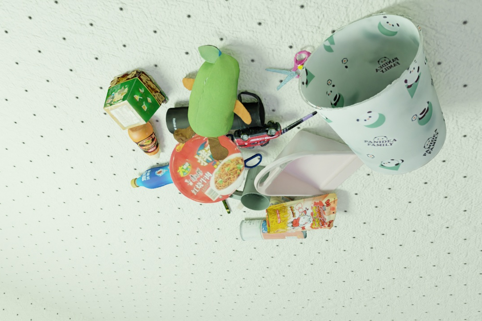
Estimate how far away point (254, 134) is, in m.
0.992
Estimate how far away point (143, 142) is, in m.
1.119
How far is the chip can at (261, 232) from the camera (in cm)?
135.1
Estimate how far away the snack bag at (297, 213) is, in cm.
120.0
